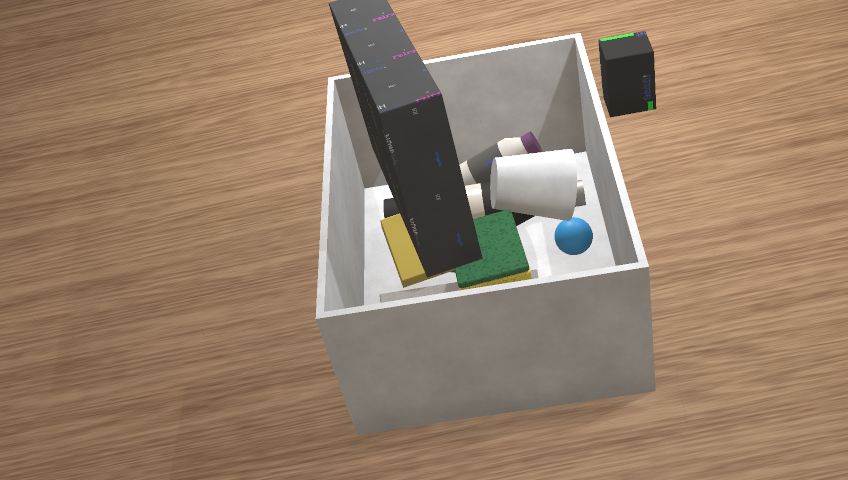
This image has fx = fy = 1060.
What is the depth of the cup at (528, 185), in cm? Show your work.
Physical size ~ 8.8 cm
Edges: (490, 185), (576, 185)
Size in pixels = 576 - 490 = 86 px
Depth = focal length * physical size / size in pixels = 1060 * 8.8 / 86 = 108.5 cm
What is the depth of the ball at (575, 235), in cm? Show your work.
Physical size ~ 4.1 cm
Edges: (556, 242), (591, 230)
Size in pixels = sqrt((591 - 556)**2 + (242 - 230)**2) = 37 px
Depth = focal length * physical size / size in pixels = 1060 * 4.1 / 37 = 117.5 cm
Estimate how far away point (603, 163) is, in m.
1.122
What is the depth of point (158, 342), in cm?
122.0
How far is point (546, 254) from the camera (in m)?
1.209
